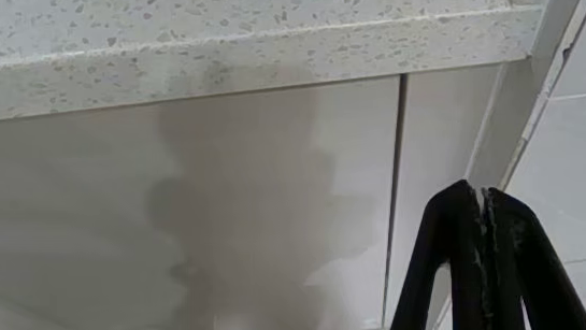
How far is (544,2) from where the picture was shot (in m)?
0.267

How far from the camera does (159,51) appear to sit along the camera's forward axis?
0.284m

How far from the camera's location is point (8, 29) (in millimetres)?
293

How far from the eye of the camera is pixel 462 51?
11.53 inches

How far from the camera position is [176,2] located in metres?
0.289

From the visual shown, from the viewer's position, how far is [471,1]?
0.899ft

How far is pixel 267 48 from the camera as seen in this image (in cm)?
28.7
